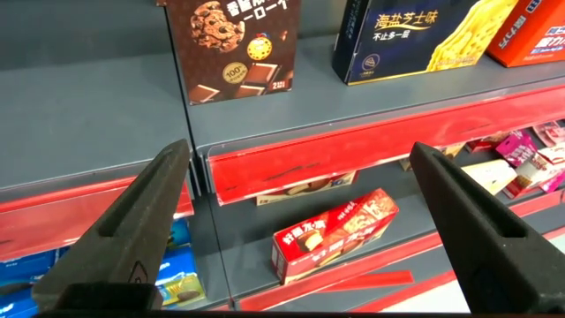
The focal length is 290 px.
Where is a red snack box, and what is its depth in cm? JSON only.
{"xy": [311, 243], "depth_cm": 46.3}
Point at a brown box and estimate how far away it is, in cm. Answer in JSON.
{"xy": [234, 34], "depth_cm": 18.6}
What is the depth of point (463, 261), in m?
0.09
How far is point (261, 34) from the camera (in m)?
0.19
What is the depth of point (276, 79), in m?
0.22
